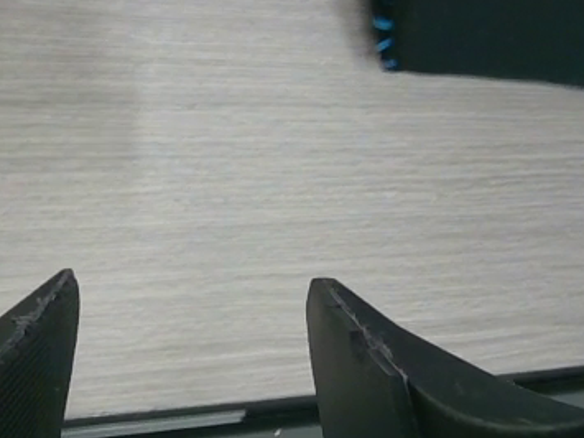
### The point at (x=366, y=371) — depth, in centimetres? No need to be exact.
Around 10 cm

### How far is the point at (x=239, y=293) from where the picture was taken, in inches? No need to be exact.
Around 13 in

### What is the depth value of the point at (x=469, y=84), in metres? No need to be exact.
Around 0.35 m

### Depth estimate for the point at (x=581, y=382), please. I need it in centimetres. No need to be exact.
Around 45 cm

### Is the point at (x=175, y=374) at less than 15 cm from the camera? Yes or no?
No

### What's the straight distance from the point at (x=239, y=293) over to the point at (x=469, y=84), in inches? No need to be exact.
Around 6 in

